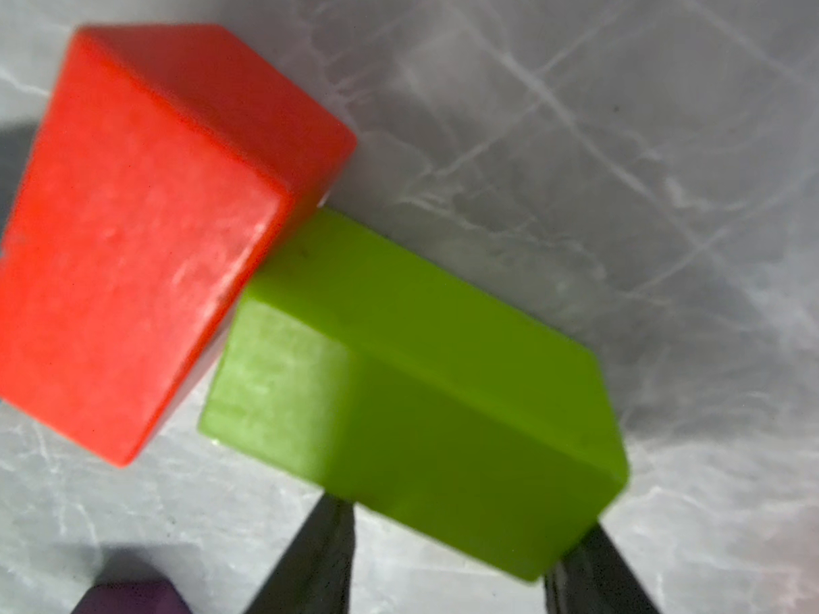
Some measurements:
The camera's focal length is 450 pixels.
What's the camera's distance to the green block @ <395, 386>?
66 millimetres
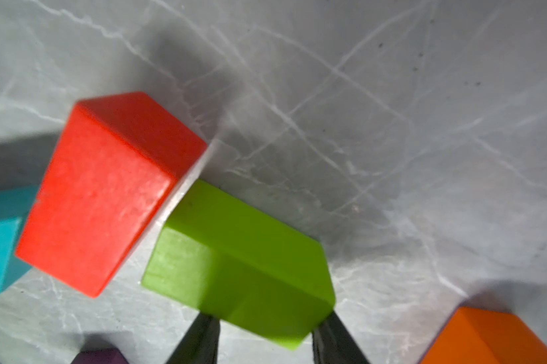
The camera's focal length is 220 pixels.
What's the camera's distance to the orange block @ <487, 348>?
95 millimetres
